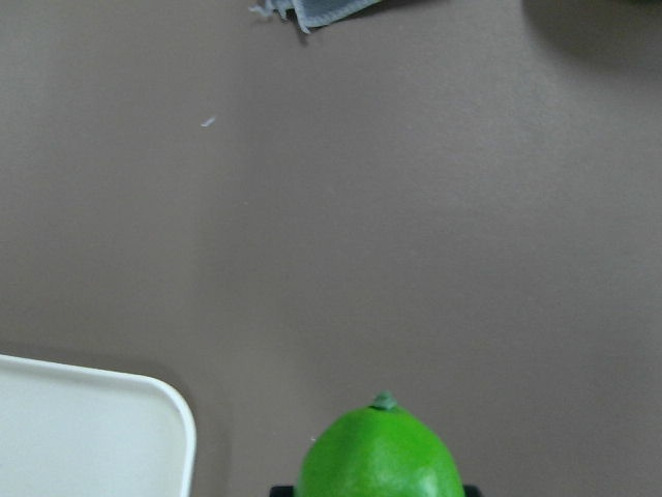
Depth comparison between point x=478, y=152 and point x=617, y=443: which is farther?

Point x=478, y=152.

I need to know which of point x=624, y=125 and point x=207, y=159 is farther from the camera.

That's point x=207, y=159.

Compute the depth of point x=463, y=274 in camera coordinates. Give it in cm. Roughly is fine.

It's about 26 cm away.

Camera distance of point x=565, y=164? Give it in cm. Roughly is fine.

Approximately 26 cm.

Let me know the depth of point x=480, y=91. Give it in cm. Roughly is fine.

That's 27 cm.

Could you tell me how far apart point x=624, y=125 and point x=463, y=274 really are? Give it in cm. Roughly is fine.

Approximately 12 cm.

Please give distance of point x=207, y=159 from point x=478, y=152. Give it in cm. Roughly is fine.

Looks like 16 cm.

